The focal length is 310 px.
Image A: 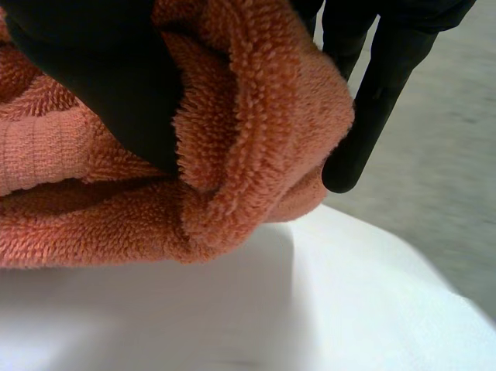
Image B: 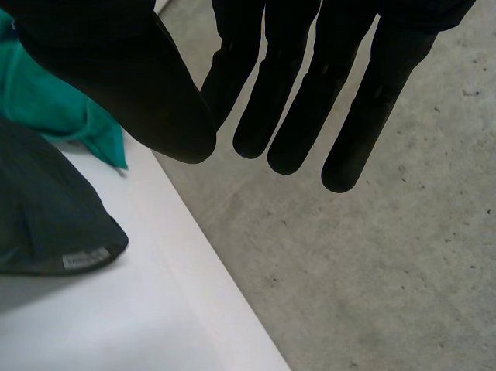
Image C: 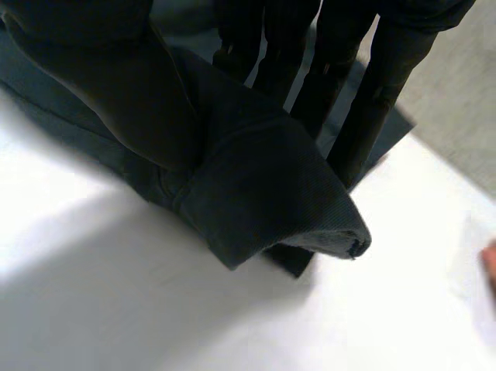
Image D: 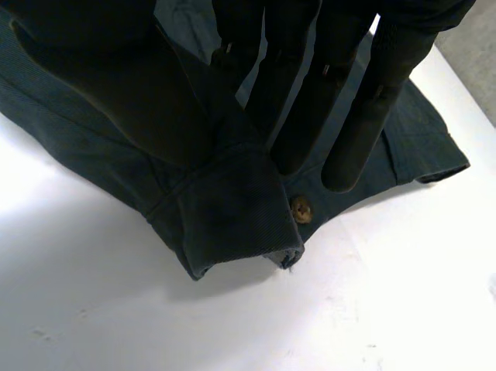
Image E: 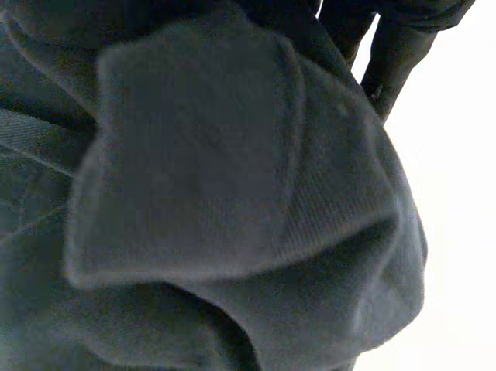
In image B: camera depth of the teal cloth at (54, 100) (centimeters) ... 49.2
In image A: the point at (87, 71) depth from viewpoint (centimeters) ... 6.3
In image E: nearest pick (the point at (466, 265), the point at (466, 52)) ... point at (466, 265)
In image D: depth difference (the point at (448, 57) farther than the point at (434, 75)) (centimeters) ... 8.8
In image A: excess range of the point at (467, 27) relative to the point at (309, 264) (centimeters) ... 16.4
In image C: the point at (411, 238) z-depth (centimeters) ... 26.8
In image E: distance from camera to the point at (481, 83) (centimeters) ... 53.3
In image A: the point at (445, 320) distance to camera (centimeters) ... 26.6
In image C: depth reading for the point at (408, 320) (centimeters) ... 19.2
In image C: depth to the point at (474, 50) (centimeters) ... 48.0
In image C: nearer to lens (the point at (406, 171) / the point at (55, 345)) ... point at (55, 345)
